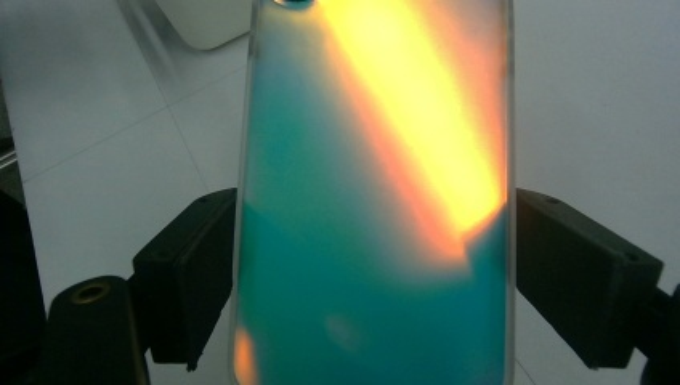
What distance separates the spot at column 113, row 243 from the camera?
[a] 12.7 cm
[b] 20.6 cm
[c] 33.4 cm
[d] 7.8 cm
Answer: [b] 20.6 cm
What distance separates the spot at column 557, row 265 from the camera?
[a] 5.3 cm
[b] 7.5 cm
Answer: [b] 7.5 cm
What distance separates the spot at column 284, row 291 from the camera?
[a] 4.9 cm
[b] 3.0 cm
[c] 1.9 cm
[d] 7.8 cm
Answer: [d] 7.8 cm
What distance separates the spot at column 344, row 159 from the camera?
[a] 8.1 cm
[b] 11.9 cm
Answer: [a] 8.1 cm
What distance separates the spot at column 257, row 236 from the camera?
[a] 21.4 cm
[b] 7.9 cm
[c] 4.8 cm
[d] 13.0 cm
Answer: [b] 7.9 cm
What distance separates the spot at column 667, row 223 from the camera?
[a] 158.2 cm
[b] 76.3 cm
[c] 36.8 cm
[d] 17.8 cm
Answer: [d] 17.8 cm
Can you tell how far the spot at column 368, row 177 is from the camera?
[a] 1.7 cm
[b] 3.6 cm
[c] 8.0 cm
[d] 0.8 cm
Answer: [c] 8.0 cm
